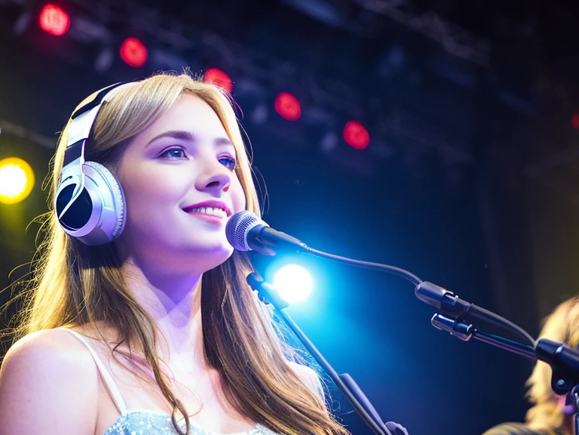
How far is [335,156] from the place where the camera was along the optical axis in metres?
5.10

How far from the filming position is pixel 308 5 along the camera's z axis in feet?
15.3

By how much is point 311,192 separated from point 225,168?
2931 mm

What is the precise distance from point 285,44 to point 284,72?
181 mm

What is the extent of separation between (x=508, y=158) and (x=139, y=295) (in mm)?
4005

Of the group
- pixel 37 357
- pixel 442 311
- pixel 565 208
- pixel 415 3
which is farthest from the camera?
pixel 565 208

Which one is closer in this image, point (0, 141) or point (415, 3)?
point (0, 141)

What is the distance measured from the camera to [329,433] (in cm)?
221

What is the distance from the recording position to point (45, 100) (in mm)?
4117

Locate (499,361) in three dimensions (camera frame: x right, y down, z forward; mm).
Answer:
(1611, 1102, 5470)

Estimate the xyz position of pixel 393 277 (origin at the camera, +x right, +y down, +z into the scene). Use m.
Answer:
(0.76, 0.44, 5.27)

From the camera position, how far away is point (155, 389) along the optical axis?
1955 mm

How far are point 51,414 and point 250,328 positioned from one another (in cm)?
85

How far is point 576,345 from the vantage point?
3388 millimetres

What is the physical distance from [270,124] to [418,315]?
187cm

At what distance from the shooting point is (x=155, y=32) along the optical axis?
4.29 meters

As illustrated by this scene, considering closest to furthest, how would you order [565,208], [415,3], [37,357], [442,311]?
[442,311] < [37,357] < [415,3] < [565,208]

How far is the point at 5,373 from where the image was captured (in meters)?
1.77

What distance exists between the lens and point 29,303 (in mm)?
2625

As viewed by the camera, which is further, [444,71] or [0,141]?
[444,71]

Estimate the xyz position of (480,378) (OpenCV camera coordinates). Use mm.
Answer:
(1460, 1229, 5451)

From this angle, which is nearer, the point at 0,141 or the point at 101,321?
the point at 101,321

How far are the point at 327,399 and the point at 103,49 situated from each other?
8.17 feet
